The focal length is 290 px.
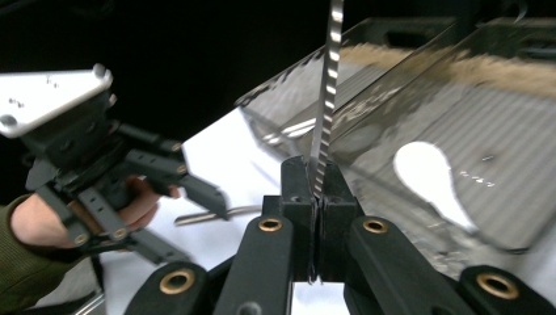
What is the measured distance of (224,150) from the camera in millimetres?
458

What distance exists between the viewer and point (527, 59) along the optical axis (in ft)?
1.02

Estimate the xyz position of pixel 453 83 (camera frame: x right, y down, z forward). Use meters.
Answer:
(0.206, -0.087, 0.332)

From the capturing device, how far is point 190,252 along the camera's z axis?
323 millimetres

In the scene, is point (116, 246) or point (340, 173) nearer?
point (340, 173)

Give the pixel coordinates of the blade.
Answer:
(325, 99)

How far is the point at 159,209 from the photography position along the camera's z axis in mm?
403

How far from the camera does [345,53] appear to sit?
1.579 ft

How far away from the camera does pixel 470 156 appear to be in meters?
0.28

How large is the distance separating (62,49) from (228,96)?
53.1cm

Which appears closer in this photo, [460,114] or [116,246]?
[116,246]

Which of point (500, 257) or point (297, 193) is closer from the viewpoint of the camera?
point (297, 193)

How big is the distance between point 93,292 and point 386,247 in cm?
149.1

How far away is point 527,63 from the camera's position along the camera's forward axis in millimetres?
314

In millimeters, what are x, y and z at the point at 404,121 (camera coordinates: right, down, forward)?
(139, -40, 312)

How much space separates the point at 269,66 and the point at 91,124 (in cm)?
102.7

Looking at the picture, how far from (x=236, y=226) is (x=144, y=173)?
13.8 cm

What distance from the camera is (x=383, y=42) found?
17.92 inches
